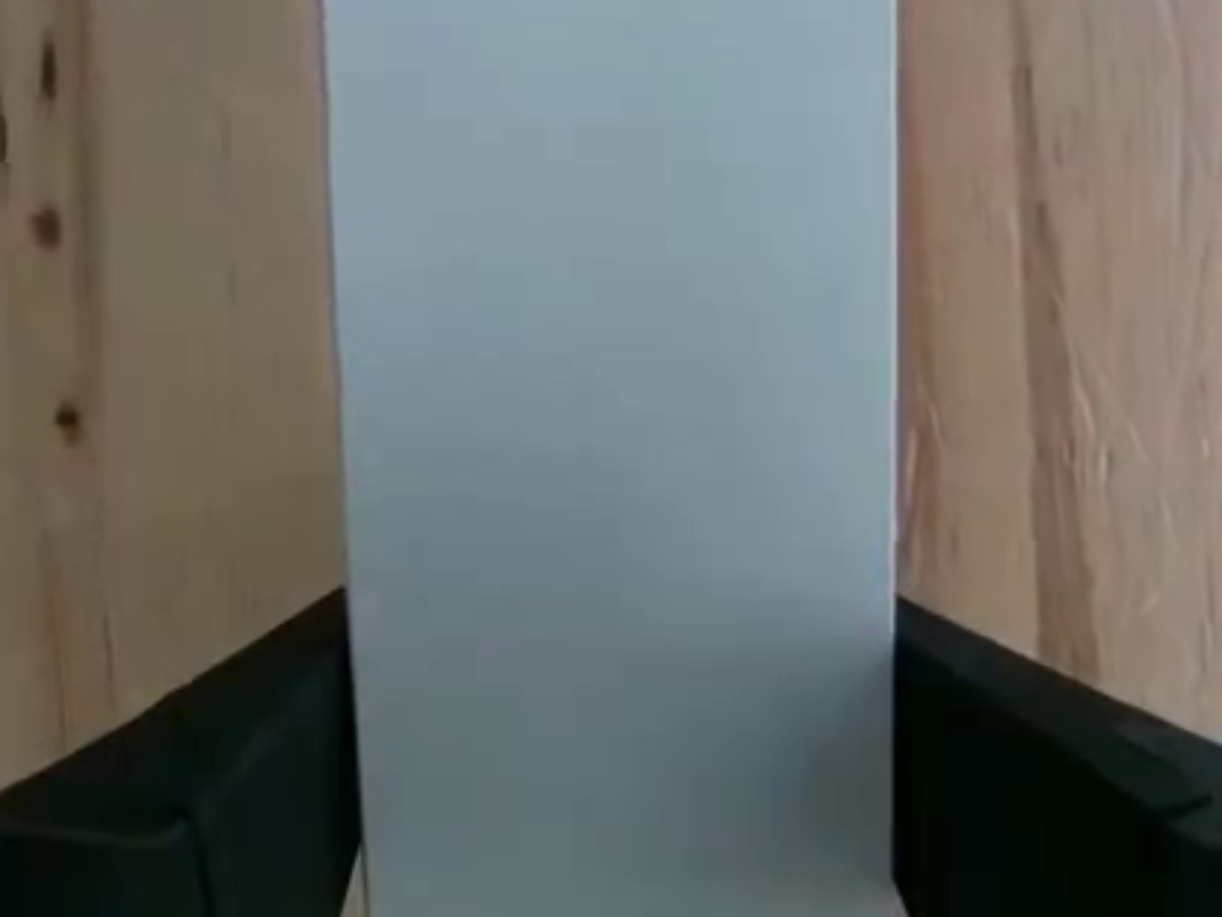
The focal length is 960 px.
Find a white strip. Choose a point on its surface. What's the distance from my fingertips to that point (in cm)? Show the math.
Where the fingertips would meet: pixel (617, 627), depth ≈ 10.9 cm
White strip: pixel (613, 84), depth ≈ 7.7 cm
Ahead = object depth - fingertip depth = 7.7 - 10.9 = -3.2 cm
Right of the fingertips ≈ -0.3 cm
Down from the fingertips ≈ -4.9 cm
Distance = sqrt(ahead^2 + right^2 + down^2) = sqrt((-3.2)^2 + (-0.3)^2 + (-4.9)^2) = 5.9 cm
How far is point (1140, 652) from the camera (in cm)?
13.5
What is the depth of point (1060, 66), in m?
0.130
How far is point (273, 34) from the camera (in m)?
0.131
